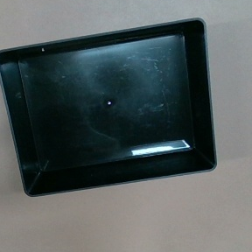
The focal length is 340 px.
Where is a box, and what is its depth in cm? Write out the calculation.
Pixel: (209, 88)
Endpoints: (10, 123), (210, 93)
Size in the image = √((210 - 10)² + (123 - 93)²) = 202 px
Physical size ≈ 33.2 cm
Depth = focal length · physical size / size in the image = 340 · 33.2 / 202 = 55.9 cm
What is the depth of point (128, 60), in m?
0.600
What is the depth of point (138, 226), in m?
0.686
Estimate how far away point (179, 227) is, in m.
0.685
